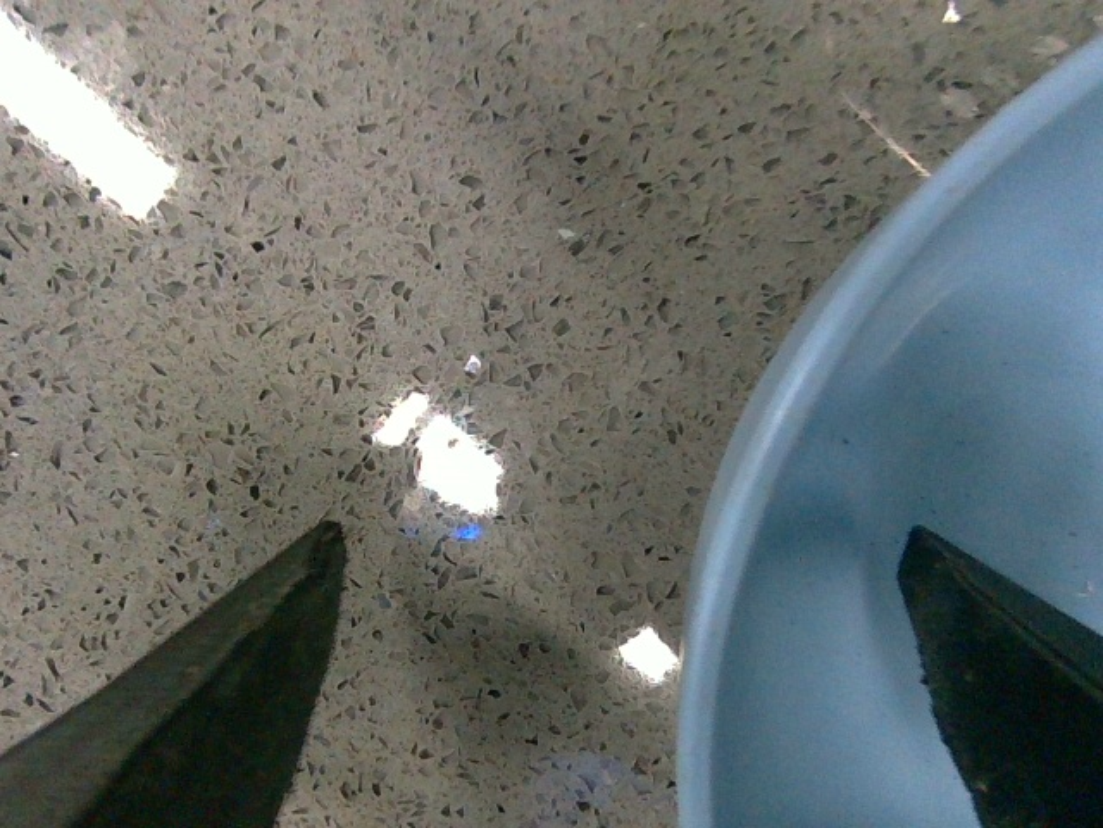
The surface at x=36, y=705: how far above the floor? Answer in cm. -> 0.0 centimeters
